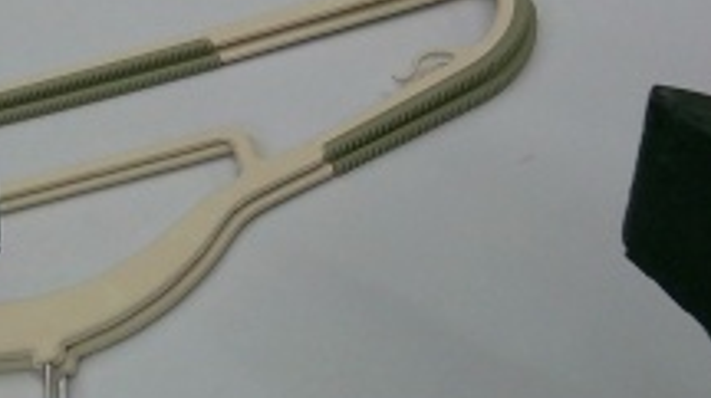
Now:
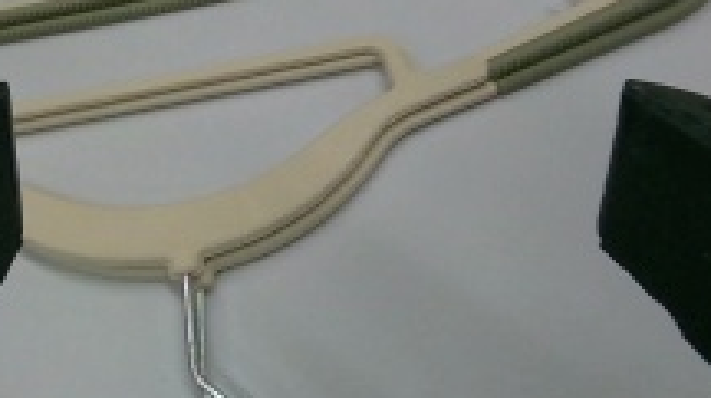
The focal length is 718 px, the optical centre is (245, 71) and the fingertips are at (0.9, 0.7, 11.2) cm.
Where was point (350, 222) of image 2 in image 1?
[202, 303]
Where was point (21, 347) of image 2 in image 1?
out of view
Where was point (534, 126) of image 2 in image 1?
[368, 203]
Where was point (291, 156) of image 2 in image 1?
[150, 243]
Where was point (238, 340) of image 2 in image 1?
out of view
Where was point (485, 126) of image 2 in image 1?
[324, 205]
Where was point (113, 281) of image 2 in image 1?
out of view
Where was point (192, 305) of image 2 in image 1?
[53, 392]
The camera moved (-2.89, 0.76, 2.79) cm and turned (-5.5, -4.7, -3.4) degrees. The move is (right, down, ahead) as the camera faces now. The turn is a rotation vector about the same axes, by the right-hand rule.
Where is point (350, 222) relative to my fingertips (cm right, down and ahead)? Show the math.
In image 1: (202, 303)
Lens distortion: small
Corrected for the turn = (202, 303) rotated by (5.5, 4.7, 3.4) degrees = (250, 227)
Parallax in x = 250 - 350 = -100 px
Pixels from centre = 250 - 245 = 5 px
Depth = (focal length × move right - pixels from centre × move ahead) / parallax = (718 × (-2.89) - 5 × 2.79) / (-100) = (-2075.02 - 13.95) / (-100) = -2088.97 / (-100) = 20.9 cm
Right of the camera = (x - centre x) × depth / focal length = (350 - 245) × 20.9 / 718 = 3.1 cm
Down from the camera = (y - centre y) × depth / focal length = (222 - 71) × 20.9 / 718 = 4.4 cm
From the fingertips = (right, down, depth) - fingertips = (3.1, 4.4, 20.9) - (0.9, 0.7, 11.2) = (2.2, 3.7, 9.7) cm
Between the fingers? no
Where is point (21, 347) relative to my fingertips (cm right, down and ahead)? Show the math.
In image 1: out of view, so can't triangulate
Depth ≈ 19.1 cm
Right of the camera = (x - centre x) × depth / focal length = (21 - 245) × 19.1 / 718 = -6.0 cm
Down from the camera = (y - centre y) × depth / focal length = (347 - 71) × 19.1 / 718 = 7.3 cm
From the fingertips = (right, down, depth) - fingertips = (-6.0, 7.3, 19.1) - (0.9, 0.7, 11.2) = (-6.9, 6.6, 7.9) cm
Between the fingers? no
